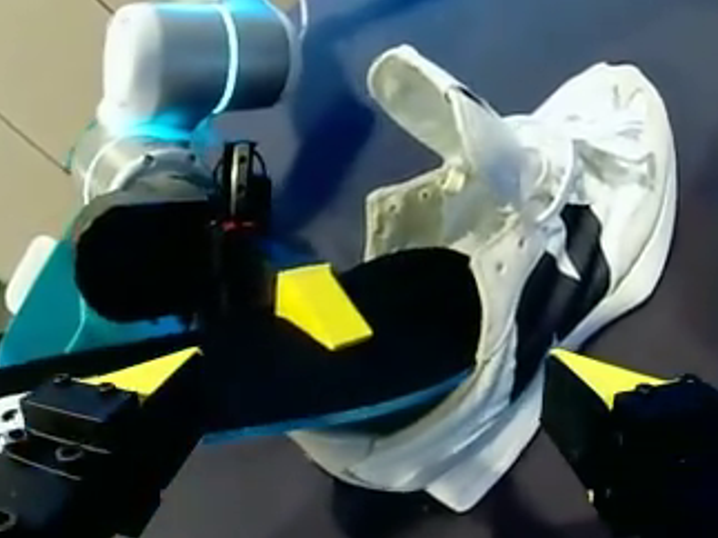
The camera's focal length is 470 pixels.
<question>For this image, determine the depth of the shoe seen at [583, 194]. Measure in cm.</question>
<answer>approximately 20.3 cm</answer>
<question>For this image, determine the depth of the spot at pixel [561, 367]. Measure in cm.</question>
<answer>approximately 9.6 cm</answer>
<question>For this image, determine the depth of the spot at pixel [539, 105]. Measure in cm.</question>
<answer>approximately 34.3 cm</answer>
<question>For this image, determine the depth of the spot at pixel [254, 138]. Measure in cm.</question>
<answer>approximately 67.5 cm</answer>
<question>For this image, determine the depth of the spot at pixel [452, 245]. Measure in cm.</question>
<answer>approximately 22.2 cm</answer>
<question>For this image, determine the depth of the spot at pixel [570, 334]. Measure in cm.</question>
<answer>approximately 21.3 cm</answer>
